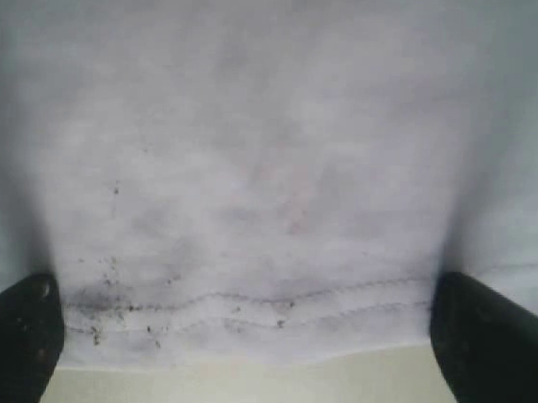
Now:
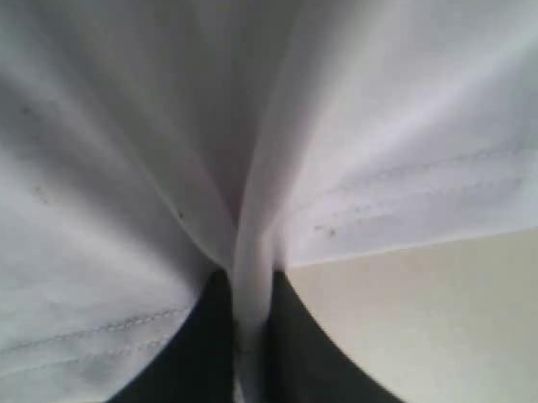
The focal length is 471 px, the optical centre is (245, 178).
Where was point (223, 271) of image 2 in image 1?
moved
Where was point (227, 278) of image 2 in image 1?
on the gripper
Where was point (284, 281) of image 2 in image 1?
on the gripper
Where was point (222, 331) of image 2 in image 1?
on the gripper
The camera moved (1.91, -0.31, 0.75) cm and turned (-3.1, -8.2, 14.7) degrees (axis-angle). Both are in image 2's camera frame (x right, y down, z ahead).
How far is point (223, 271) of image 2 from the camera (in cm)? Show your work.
Same point in image 1: it moved, so can't triangulate
Depth by eye ~ 11.5 cm
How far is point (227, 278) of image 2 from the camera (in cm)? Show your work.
Same point in image 1: it moves with the camera, so can't triangulate
Depth by eye ~ 11.1 cm
